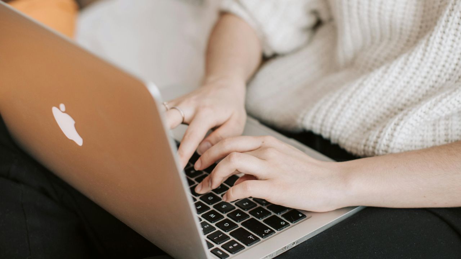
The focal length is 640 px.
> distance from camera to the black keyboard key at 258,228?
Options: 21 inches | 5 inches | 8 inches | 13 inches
21 inches
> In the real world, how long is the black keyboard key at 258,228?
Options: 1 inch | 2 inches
1 inch
